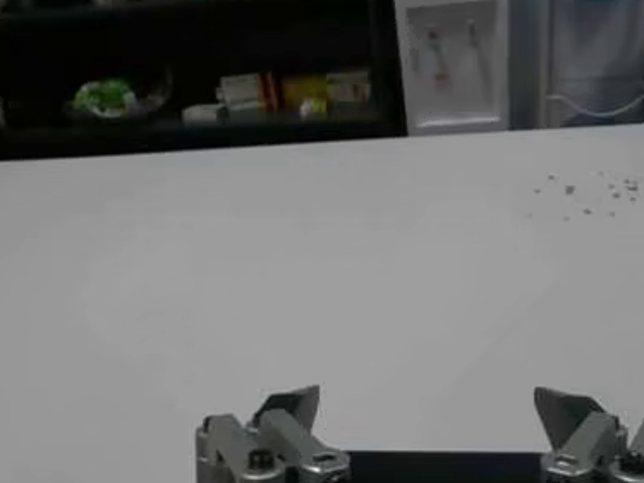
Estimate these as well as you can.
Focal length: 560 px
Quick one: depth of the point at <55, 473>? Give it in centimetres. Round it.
From the lens, the point at <55, 473> is about 33 centimetres away.
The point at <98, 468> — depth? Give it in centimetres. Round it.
The point at <98, 468> appears at a camera distance of 33 centimetres.
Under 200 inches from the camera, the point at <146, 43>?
Yep.
